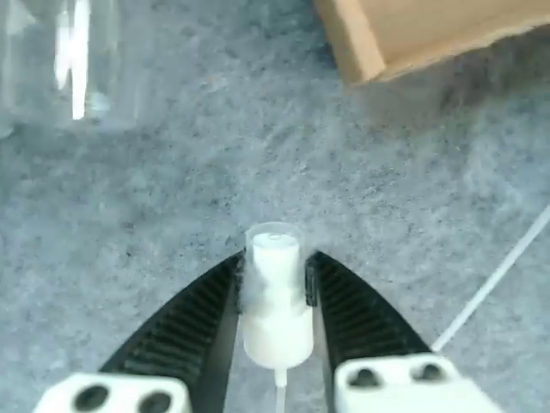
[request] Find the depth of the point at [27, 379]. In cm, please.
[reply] 18.2
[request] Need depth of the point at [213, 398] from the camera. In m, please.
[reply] 0.091
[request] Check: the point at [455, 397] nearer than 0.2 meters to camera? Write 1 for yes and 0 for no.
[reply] 1
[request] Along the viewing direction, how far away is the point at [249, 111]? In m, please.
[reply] 0.139
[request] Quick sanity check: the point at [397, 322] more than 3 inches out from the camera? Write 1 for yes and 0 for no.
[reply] 1
